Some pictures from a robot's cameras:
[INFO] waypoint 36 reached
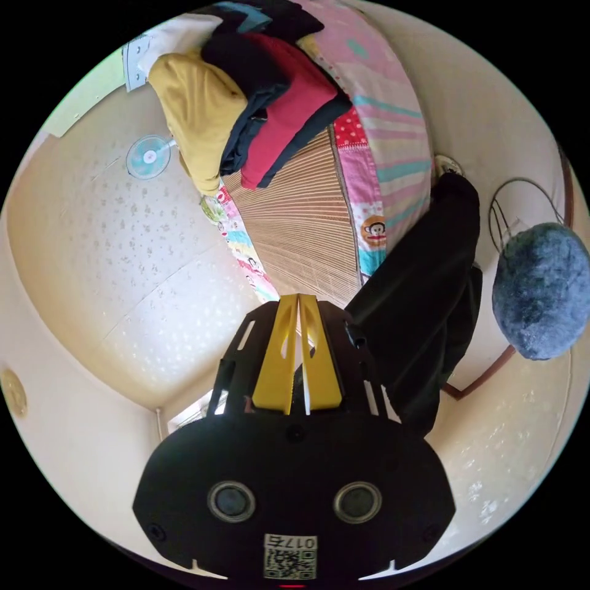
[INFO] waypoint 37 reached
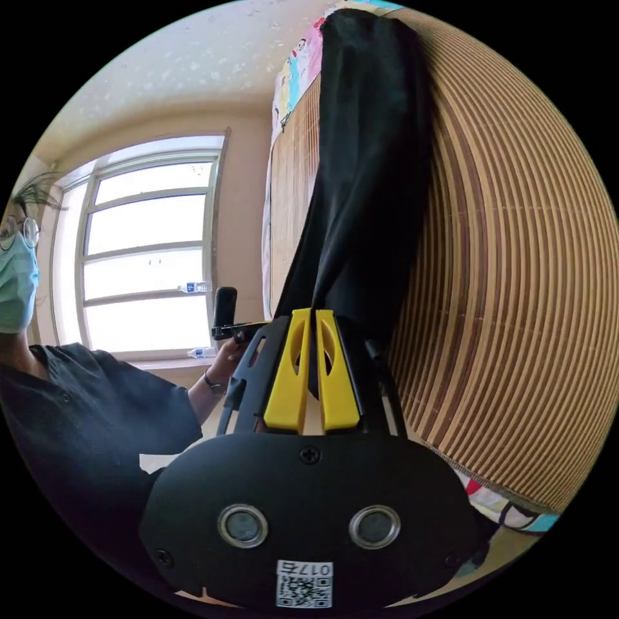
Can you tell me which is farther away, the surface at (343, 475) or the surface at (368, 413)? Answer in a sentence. Looking at the surface at (343, 475) and the surface at (368, 413), the one further back is the surface at (368, 413).
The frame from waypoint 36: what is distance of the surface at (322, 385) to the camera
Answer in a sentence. The surface at (322, 385) appears at a camera distance of 6.5 cm.
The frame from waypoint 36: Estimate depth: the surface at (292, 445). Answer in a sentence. Along the camera's viewing axis, the surface at (292, 445) is 4.1 cm out.
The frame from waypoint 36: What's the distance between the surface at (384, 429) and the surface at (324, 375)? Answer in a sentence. A straight line from the surface at (384, 429) to the surface at (324, 375) would be 3.2 cm long.
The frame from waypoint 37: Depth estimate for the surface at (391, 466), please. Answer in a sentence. The camera sees the surface at (391, 466) at a depth of 3.9 cm.
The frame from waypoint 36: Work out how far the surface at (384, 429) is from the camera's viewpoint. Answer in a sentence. The z-distance from the camera to the surface at (384, 429) is 4.3 cm.
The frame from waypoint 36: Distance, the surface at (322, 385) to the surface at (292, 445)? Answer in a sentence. Measured point to point, the surface at (322, 385) and the surface at (292, 445) are 2.8 cm apart.
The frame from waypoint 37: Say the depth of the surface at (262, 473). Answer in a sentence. The depth of the surface at (262, 473) is 3.9 cm.
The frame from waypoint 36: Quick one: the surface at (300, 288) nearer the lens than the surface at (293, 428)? Nope
